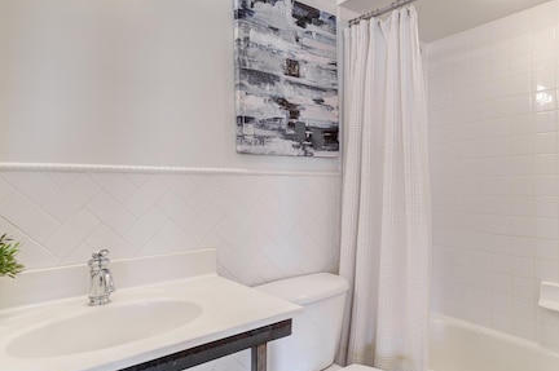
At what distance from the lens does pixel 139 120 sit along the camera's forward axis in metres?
1.23

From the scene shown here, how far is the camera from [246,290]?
3.84ft

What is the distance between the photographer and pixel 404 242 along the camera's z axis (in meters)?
1.54

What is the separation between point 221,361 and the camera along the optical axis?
137 cm

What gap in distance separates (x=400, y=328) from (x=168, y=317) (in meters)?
1.00

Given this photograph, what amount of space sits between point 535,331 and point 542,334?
35mm

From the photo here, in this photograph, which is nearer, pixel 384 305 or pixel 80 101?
pixel 80 101

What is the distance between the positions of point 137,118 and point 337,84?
3.23 feet

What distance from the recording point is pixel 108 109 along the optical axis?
3.88 feet

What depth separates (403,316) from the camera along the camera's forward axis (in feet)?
5.00

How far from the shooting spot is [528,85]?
5.69ft

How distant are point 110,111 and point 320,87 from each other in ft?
3.07

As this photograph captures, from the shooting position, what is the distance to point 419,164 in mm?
1453

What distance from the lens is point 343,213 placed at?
170cm

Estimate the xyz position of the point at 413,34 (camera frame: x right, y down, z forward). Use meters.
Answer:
(0.60, -0.68, 1.50)

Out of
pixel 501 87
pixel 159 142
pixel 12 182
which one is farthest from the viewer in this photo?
pixel 501 87

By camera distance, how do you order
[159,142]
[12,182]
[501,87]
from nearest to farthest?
[12,182] < [159,142] < [501,87]

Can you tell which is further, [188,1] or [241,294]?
[188,1]

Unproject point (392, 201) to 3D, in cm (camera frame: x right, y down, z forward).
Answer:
(52, 7, 154)

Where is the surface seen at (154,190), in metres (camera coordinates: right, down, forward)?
(-0.43, 0.02, 1.26)

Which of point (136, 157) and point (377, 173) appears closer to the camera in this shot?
point (136, 157)

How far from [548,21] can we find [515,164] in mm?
744

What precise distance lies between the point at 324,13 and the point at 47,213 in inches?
56.9
